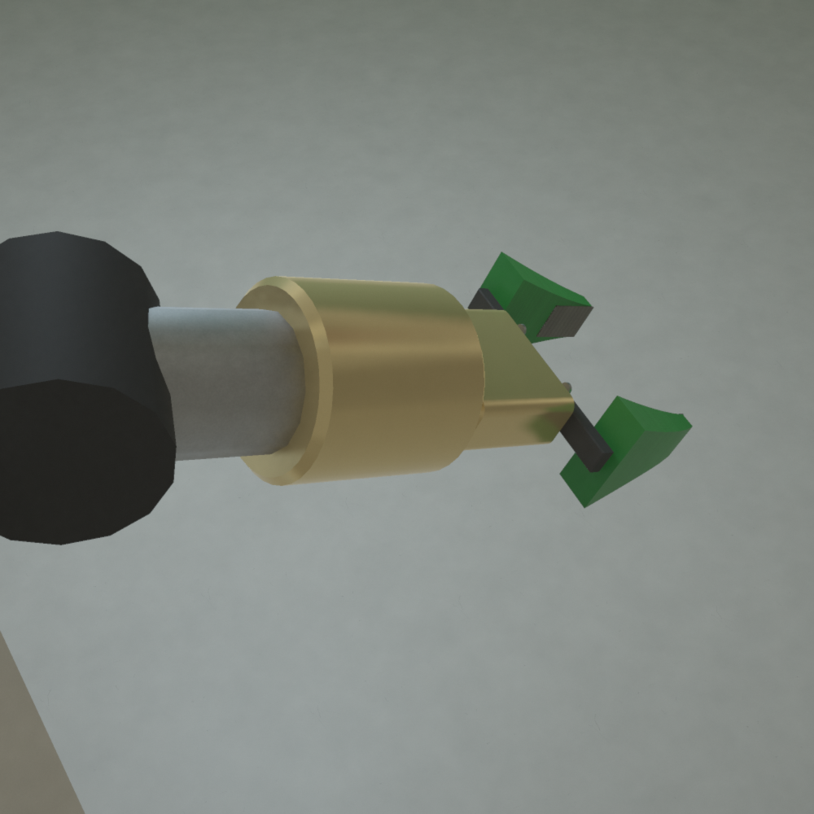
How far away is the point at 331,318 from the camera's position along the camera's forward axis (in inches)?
13.62

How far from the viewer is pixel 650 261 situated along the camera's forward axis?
1.851 m

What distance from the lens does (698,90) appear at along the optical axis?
2283 mm

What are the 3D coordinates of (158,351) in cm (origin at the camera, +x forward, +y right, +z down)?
(31.7, -7.2, -1.6)

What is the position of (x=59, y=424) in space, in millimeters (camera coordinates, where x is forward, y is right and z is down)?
(287, -91, 5)

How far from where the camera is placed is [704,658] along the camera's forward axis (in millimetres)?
1283

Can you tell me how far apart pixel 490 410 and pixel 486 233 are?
156.4 centimetres

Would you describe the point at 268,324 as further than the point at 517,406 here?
No

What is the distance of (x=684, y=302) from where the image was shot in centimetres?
176.9

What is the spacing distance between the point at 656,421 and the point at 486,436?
7.2 cm

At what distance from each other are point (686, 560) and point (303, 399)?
1.128 meters

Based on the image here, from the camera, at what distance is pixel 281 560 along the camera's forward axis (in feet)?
4.593

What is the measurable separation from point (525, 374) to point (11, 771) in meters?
0.223

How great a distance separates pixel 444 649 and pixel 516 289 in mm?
908

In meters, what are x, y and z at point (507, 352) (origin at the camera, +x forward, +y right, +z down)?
(0.422, 0.039, -0.021)

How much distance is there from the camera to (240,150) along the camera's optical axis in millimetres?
2143

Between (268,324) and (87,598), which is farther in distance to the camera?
(87,598)

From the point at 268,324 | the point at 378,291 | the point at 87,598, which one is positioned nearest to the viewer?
the point at 268,324

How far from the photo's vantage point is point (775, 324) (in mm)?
1725

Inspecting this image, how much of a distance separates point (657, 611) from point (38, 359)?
1151 millimetres

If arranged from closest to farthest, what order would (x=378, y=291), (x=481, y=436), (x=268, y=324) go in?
(x=268, y=324)
(x=378, y=291)
(x=481, y=436)

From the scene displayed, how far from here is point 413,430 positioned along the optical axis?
1.198ft

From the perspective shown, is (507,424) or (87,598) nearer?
(507,424)
